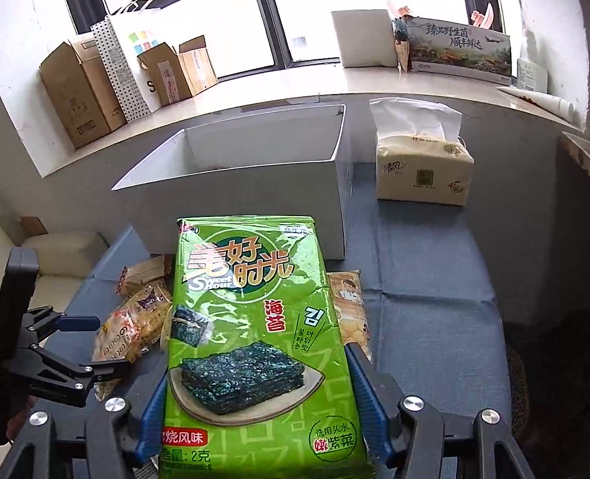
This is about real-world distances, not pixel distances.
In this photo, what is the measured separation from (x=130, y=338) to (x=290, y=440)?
22.2 cm

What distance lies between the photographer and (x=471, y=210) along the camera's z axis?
1.598 ft

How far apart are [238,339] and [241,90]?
26.66 inches

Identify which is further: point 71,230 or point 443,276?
point 71,230

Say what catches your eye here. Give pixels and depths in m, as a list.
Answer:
- tissue pack [424,164]: 0.332 m
- white open box [248,173]: 0.262 m
- blue table [418,307]: 0.249 m
- green seaweed snack bag [263,348]: 0.098 m

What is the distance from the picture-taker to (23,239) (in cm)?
89.1

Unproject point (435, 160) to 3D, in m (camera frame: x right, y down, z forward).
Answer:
(0.182, -0.105, 0.324)

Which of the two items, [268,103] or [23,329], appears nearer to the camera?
[23,329]

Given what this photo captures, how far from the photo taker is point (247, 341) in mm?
99

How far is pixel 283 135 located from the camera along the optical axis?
433mm

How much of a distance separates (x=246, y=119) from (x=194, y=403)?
1.423 ft

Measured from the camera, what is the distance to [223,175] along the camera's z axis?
26.9 centimetres

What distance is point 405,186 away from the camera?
1.186ft

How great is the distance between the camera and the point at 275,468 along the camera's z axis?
67mm

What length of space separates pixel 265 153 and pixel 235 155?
0.056m

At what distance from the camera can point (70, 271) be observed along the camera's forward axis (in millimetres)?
820

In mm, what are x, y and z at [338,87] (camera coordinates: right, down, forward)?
(85, -281, 463)

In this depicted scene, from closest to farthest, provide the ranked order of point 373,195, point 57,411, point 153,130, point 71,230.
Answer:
point 57,411 → point 373,195 → point 153,130 → point 71,230
